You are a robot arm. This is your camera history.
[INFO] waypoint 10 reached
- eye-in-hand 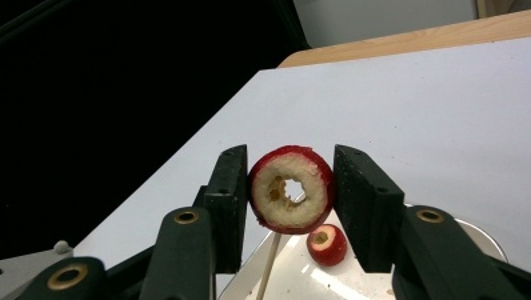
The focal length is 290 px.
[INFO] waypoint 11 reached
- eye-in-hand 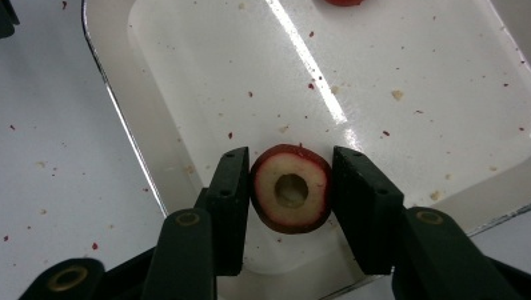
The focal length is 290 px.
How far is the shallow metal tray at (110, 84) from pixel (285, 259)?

94 millimetres

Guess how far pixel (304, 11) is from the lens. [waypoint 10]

1439 millimetres

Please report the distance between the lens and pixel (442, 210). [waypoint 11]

103 millimetres

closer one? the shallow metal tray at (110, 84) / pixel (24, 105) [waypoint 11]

The shallow metal tray at (110, 84)

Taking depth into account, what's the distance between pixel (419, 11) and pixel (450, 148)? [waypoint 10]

1193 millimetres

